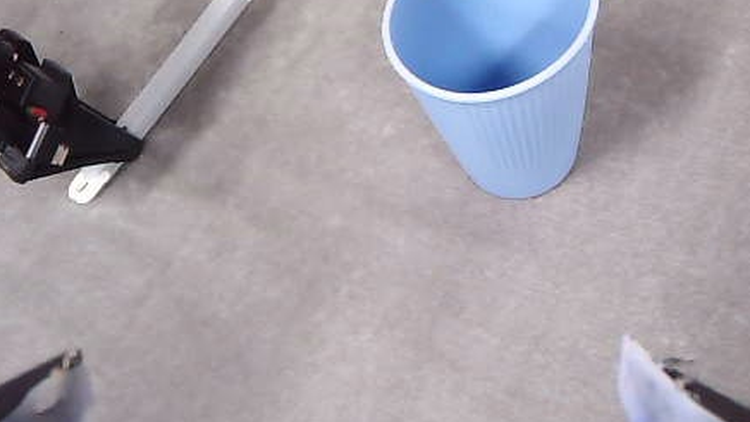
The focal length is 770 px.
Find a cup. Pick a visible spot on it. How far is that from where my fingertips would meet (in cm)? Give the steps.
Where the fingertips would meet: at (362, 371), depth ≈ 13.4 cm
Cup: at (492, 12), depth ≈ 34.3 cm
Ahead = object depth - fingertip depth = 34.3 - 13.4 = 20.9 cm
Right of the fingertips ≈ 5.8 cm
Down from the fingertips ≈ -11.8 cm
Distance = √(ahead² + right² + down²) = √(20.9² + 5.8² + (-11.8)²) = 24.7 cm
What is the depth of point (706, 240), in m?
0.34
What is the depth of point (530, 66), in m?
0.37
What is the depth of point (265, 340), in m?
0.38
